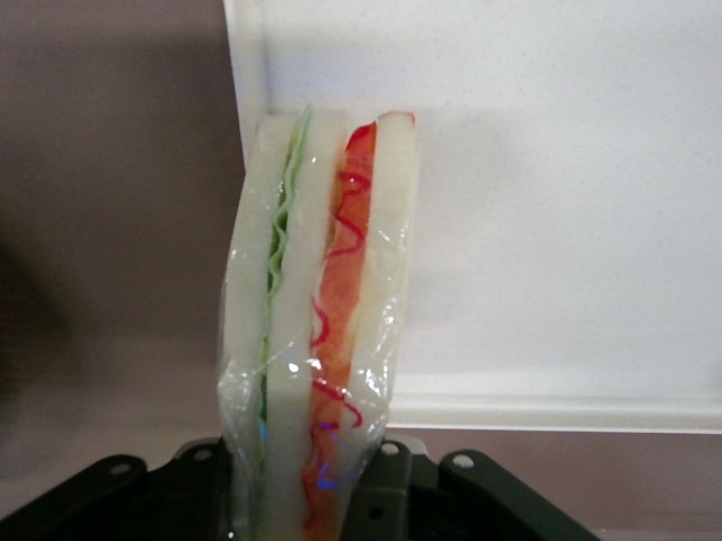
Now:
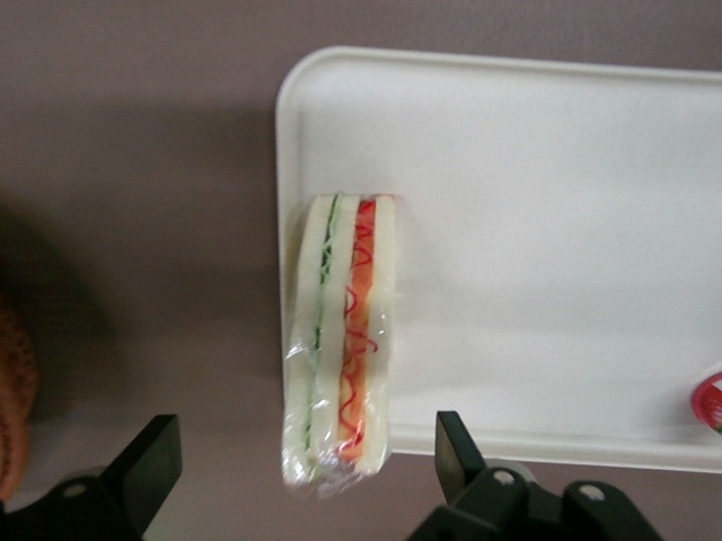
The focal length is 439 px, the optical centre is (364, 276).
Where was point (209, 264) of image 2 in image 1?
[159, 205]
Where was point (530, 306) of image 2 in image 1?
[586, 242]
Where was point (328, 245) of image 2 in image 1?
moved
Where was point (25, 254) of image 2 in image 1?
out of view
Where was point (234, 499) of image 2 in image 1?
hidden
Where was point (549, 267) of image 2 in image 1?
[616, 188]
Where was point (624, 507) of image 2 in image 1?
on the gripper
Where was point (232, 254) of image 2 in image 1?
[189, 190]
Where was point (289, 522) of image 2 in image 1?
hidden
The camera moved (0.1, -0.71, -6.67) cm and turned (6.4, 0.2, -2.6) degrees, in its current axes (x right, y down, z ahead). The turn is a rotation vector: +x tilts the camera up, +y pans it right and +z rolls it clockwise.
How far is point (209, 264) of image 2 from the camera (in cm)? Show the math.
In image 1: (159, 205)
Lens distortion: small
With the camera's turn undone = (159, 205) rotated by (-6.4, -0.2, 2.6) degrees = (162, 245)
Shift in x = 162 - 209 = -47 px
Pixels from centre = 162 - 364 = -202 px
Depth = (focal length × move right - pixels from centre × move ahead) / shift = (439 × 0.1 - (-202) × (-6.67)) / (-47) = (43.9 - 1347.34) / (-47) = -1303.44 / (-47) = 27.7 cm
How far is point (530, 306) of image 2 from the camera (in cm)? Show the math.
In image 1: (586, 242)
Lens distortion: small
With the camera's turn undone = (586, 242) rotated by (-6.4, -0.2, 2.6) degrees = (584, 301)
Shift in x = 584 - 530 = 54 px
Pixels from centre = 584 - 364 = 220 px
Depth = (focal length × move right - pixels from centre × move ahead) / shift = (439 × 0.1 - 220 × (-6.67)) / 54 = (43.9 - (-1467.4)) / 54 = 1511.3 / 54 = 28.0 cm
